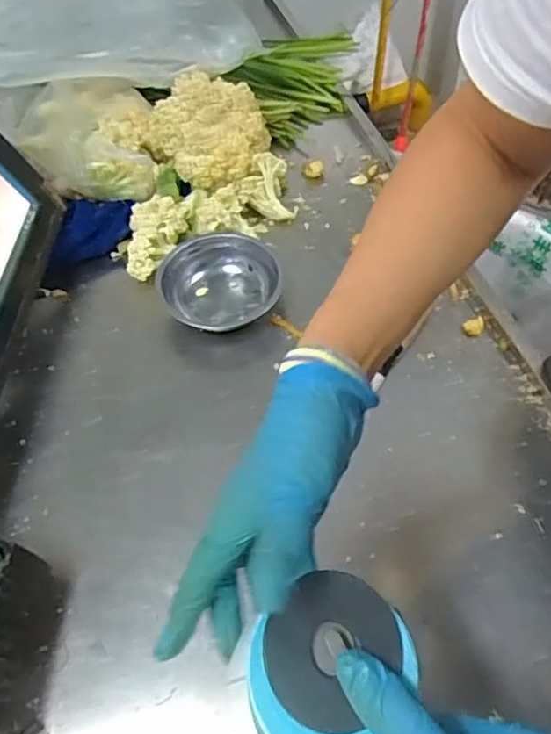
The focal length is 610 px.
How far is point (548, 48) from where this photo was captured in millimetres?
263

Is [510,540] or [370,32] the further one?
[370,32]

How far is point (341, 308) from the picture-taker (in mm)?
351

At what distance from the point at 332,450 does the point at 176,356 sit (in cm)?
40.6

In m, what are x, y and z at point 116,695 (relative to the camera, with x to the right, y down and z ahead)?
(-0.129, 0.266, 0.509)

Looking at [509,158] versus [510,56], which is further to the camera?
[509,158]

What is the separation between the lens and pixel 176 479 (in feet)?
1.988

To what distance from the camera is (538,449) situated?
602 millimetres

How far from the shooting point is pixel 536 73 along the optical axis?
0.913ft

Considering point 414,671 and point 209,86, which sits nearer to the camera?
point 414,671

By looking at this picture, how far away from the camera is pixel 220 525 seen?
33.5 cm

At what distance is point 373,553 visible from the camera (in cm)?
55.3

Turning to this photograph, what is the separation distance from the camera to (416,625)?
0.519 meters

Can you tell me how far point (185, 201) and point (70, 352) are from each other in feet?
0.855

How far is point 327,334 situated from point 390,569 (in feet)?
0.957

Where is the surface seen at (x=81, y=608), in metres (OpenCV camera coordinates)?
(-0.171, 0.211, 0.545)

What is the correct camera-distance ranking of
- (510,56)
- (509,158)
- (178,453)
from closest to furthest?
(510,56), (509,158), (178,453)

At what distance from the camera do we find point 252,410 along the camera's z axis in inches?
25.41

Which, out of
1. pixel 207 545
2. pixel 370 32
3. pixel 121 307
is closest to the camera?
pixel 207 545

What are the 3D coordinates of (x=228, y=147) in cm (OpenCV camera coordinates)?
(-6.3, -29.2, 78.5)

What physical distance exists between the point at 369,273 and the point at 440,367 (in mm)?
326

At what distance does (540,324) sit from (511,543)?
431mm

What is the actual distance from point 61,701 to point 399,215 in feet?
1.520
